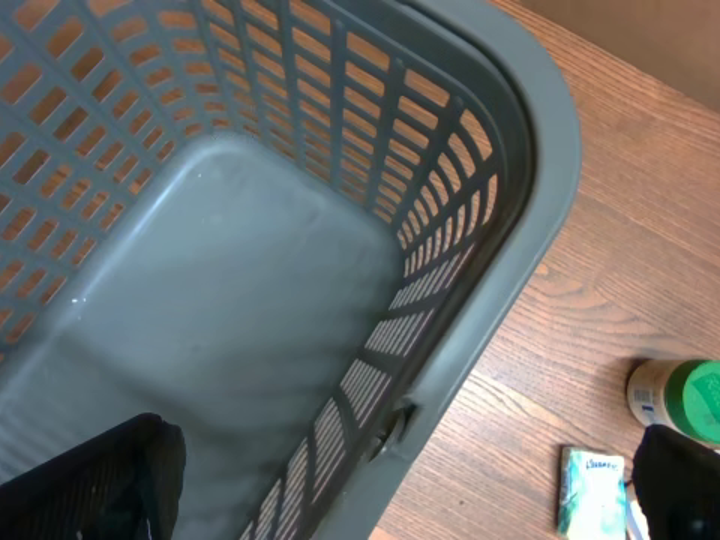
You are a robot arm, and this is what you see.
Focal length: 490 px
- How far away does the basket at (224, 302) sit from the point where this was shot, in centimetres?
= 43.0
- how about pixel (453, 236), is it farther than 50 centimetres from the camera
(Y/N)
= N
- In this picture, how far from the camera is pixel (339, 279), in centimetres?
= 43.2
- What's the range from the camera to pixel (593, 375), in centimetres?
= 44.6
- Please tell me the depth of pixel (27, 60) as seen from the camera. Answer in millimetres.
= 273
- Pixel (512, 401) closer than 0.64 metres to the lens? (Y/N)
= Y
